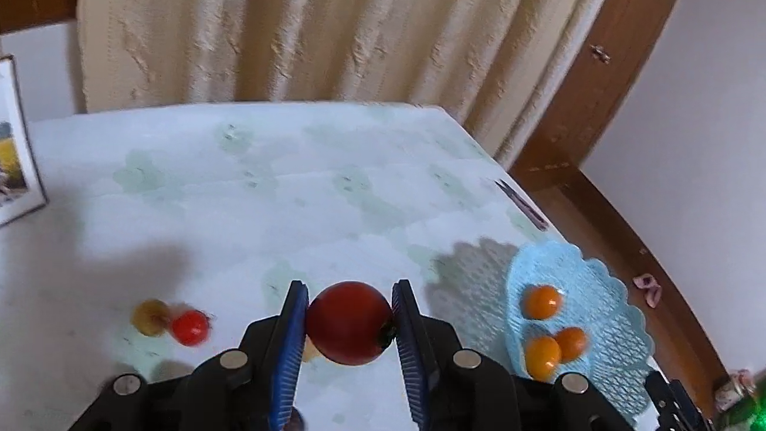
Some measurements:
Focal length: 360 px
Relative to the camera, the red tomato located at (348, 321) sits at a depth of 108 mm.
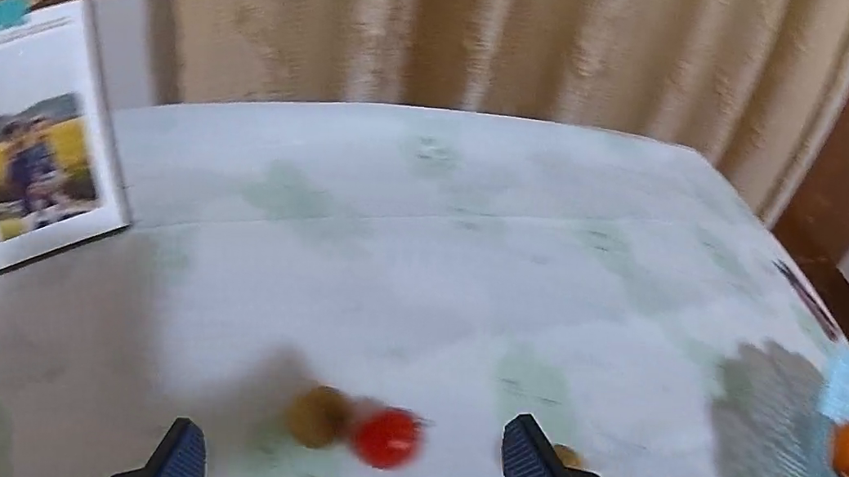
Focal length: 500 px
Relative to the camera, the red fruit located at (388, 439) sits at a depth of 196 mm.
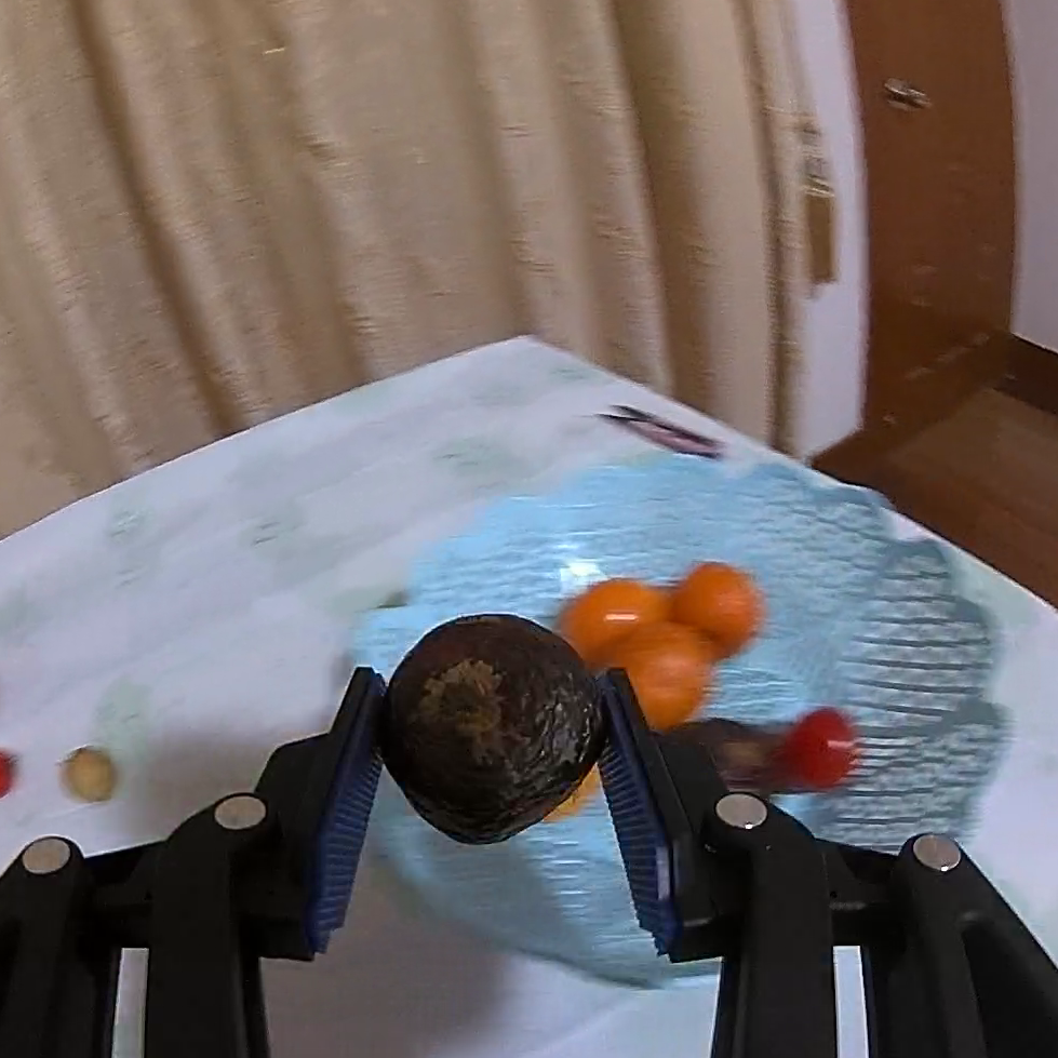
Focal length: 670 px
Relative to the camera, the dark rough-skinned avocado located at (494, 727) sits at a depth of 103 mm.
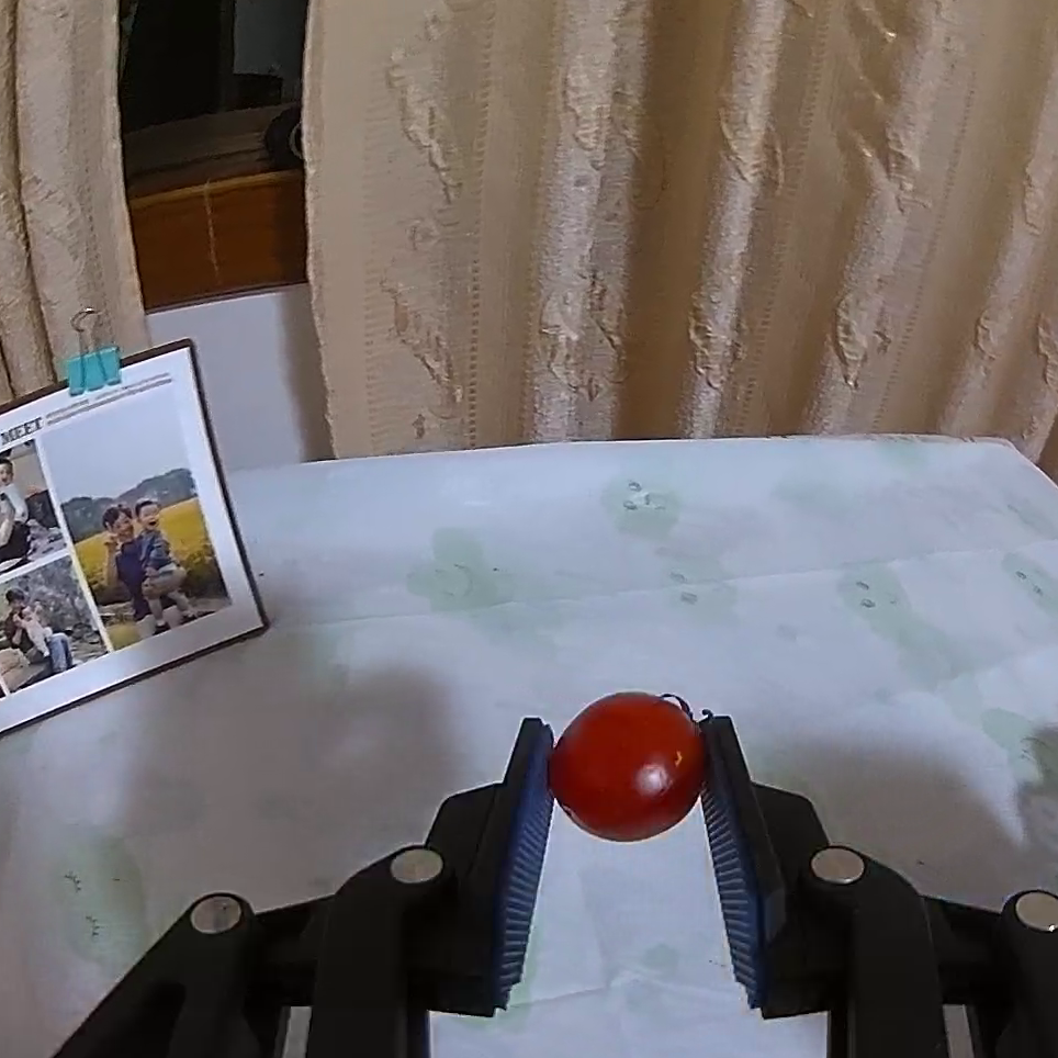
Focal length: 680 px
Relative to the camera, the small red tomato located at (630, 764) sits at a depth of 108 mm.
